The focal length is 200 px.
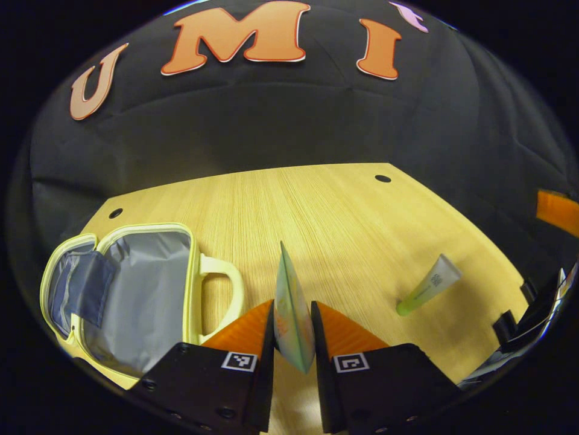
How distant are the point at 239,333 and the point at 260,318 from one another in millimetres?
22

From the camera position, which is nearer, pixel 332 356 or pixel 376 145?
pixel 332 356

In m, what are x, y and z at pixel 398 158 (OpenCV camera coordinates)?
(0.427, -0.265, 0.637)

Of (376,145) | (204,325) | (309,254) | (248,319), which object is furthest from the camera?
(376,145)

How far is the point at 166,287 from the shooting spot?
9.62 inches

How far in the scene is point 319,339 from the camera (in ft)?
0.276

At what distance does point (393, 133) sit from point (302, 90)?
0.370 m

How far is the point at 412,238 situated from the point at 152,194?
71.8cm

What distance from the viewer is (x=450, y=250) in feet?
0.954

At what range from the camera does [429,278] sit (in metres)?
0.152

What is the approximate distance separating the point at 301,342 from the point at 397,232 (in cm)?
34.2

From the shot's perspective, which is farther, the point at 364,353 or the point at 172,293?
the point at 172,293

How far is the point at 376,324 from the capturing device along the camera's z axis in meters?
0.199

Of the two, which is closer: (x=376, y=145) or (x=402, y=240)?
(x=402, y=240)

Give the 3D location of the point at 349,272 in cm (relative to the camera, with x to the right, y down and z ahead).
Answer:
(9.2, 9.6, 27.7)

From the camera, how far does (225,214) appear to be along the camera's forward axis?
40.4 centimetres

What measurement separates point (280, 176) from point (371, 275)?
0.405 meters

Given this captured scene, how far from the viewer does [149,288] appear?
237mm

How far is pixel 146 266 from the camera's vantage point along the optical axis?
271 millimetres

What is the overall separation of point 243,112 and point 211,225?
0.333 meters

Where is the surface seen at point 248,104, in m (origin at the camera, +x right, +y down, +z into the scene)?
(-0.106, -0.328, 0.410)

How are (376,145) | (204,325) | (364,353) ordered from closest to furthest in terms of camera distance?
(364,353)
(204,325)
(376,145)

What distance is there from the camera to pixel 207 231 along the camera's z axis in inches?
14.25
